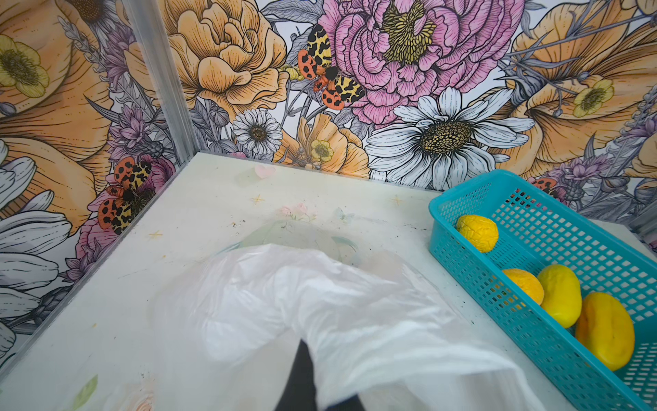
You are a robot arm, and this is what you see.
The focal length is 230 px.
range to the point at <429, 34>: 0.413 m
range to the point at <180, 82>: 0.530 m
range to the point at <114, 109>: 0.419 m
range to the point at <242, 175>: 0.567 m
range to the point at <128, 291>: 0.361 m
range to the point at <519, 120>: 0.481 m
